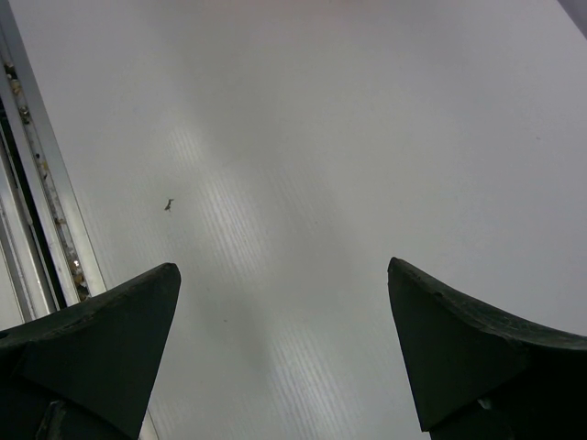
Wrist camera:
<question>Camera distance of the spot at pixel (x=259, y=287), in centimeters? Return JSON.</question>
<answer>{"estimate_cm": 31.7}</answer>
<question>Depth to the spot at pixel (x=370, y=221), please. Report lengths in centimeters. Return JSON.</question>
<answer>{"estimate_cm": 35.7}</answer>
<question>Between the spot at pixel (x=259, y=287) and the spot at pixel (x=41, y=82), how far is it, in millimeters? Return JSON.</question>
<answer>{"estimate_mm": 279}</answer>
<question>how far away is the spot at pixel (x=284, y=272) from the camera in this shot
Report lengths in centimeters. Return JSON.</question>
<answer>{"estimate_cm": 32.5}</answer>
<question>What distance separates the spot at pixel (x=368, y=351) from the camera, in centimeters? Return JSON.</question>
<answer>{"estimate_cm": 31.8}</answer>
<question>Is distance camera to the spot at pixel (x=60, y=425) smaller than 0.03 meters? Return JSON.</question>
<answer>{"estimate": false}</answer>
